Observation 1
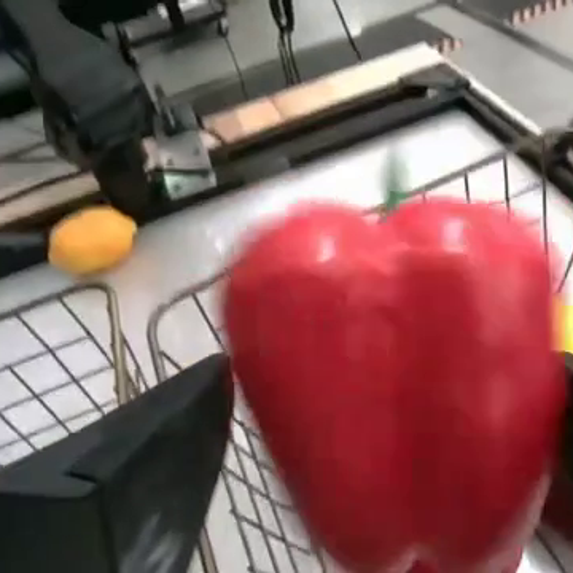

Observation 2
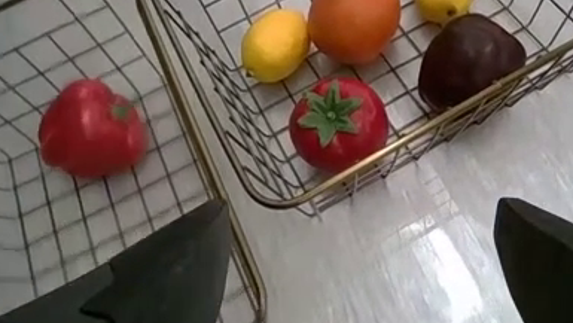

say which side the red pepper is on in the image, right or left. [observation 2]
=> left
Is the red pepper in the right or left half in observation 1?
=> right
